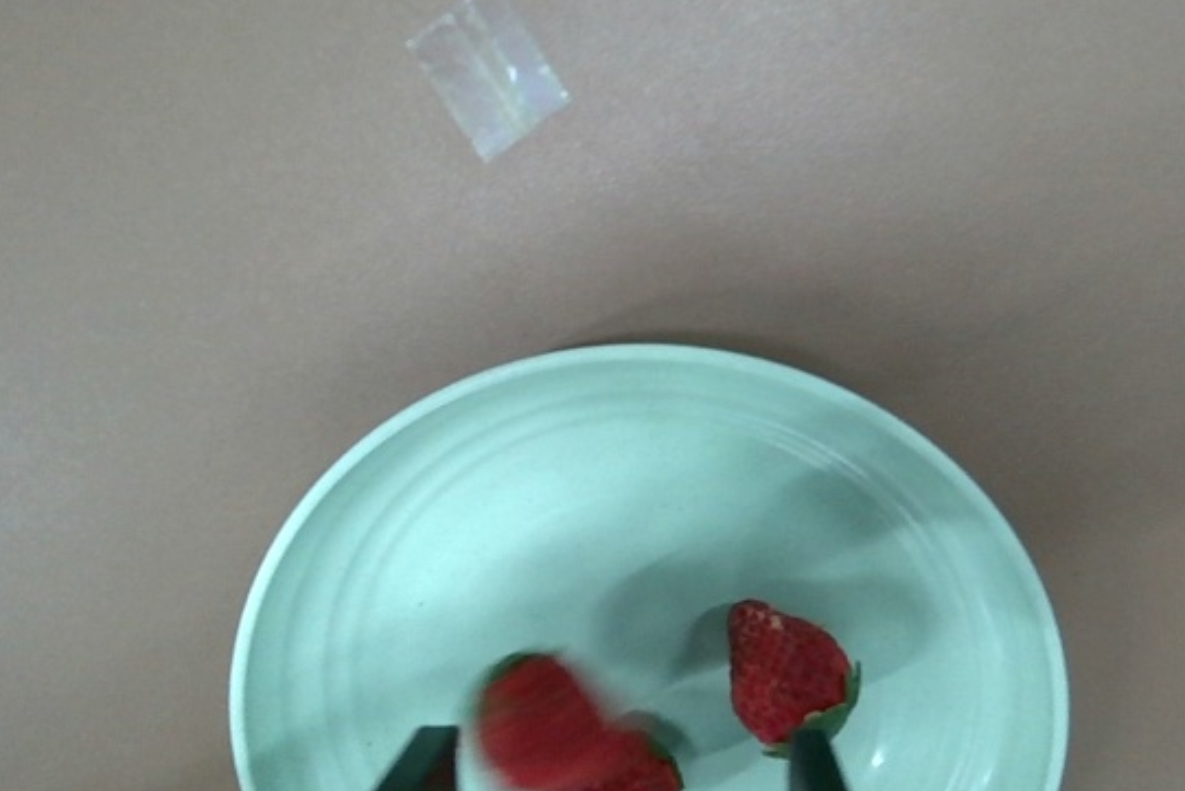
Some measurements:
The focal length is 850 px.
**Question:** If I flick the red strawberry at 791,675 sideways toward whichever left-or-right border of the image is closest, does it go left or right?
**Answer:** Right

**Question:** If the photo were cut vertically halfway between the small pale scrap at 489,73 and the red strawberry at 791,675, would the red strawberry at 791,675 be on the right or left piece?
**Answer:** Right

